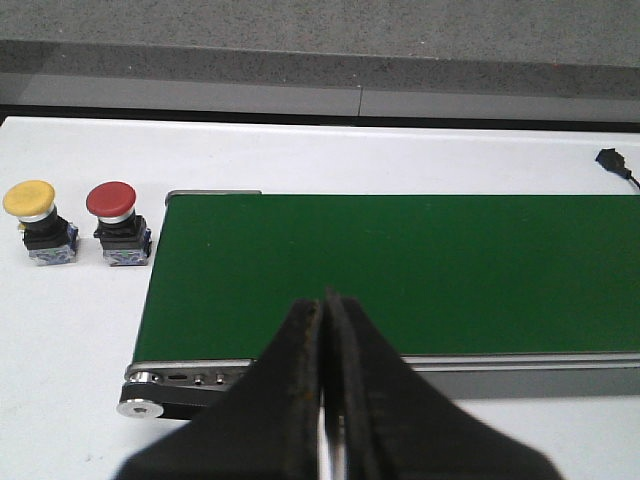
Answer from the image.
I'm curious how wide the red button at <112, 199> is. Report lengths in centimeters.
4
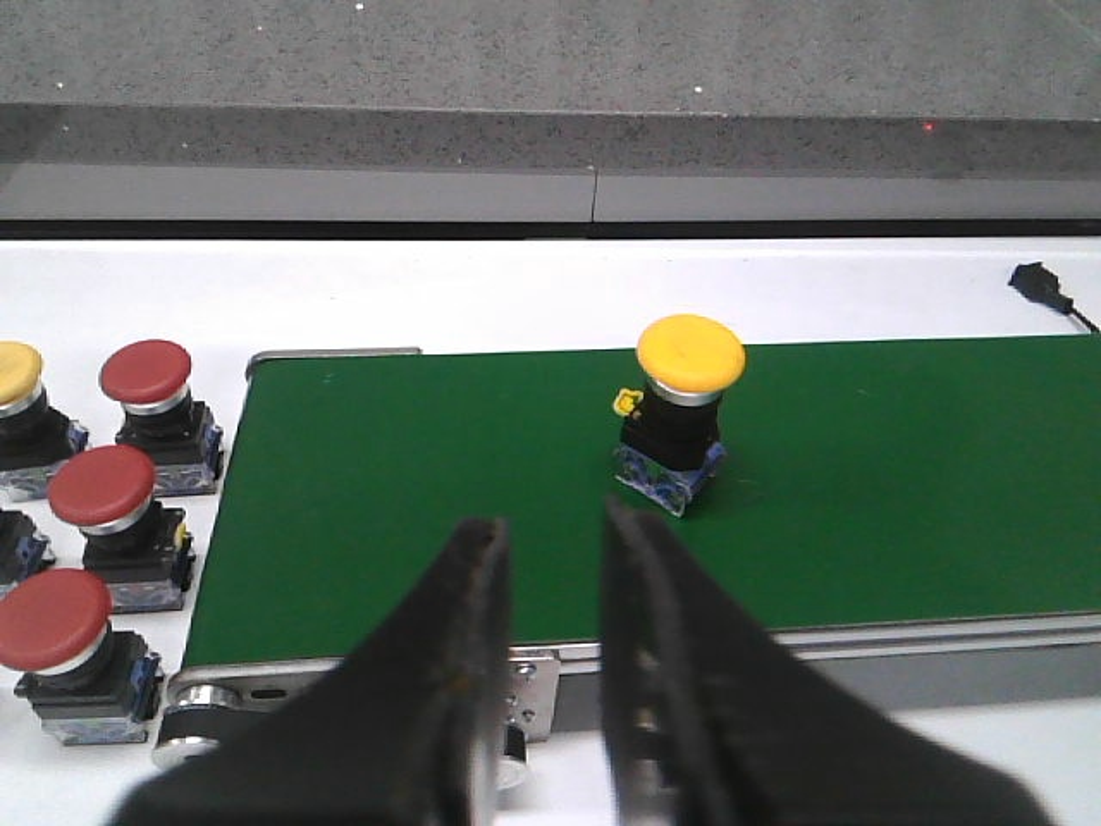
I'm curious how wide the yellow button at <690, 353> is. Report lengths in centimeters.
4
